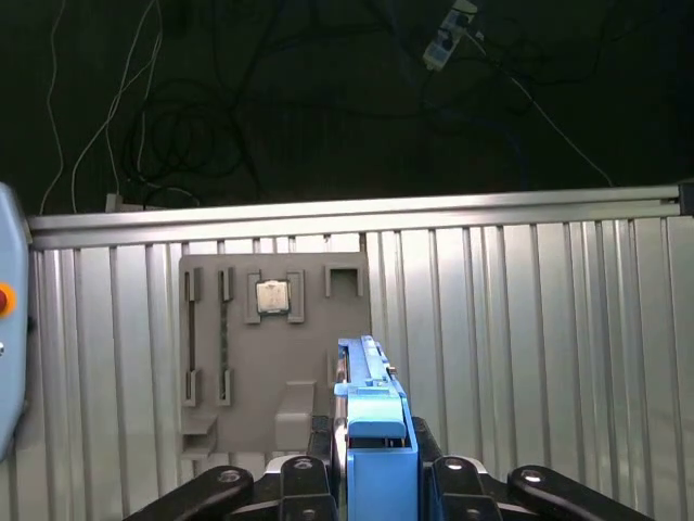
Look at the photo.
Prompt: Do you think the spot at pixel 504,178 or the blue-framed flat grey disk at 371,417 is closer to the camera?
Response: The blue-framed flat grey disk at 371,417, by the look of it.

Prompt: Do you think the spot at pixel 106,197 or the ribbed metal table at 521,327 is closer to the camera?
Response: The ribbed metal table at 521,327, by the look of it.

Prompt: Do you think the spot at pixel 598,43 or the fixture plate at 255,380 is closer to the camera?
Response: The fixture plate at 255,380, by the look of it.

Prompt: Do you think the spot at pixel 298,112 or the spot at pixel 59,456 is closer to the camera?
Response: The spot at pixel 59,456, by the look of it.

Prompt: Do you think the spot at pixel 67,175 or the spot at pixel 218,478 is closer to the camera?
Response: The spot at pixel 218,478, by the look of it.

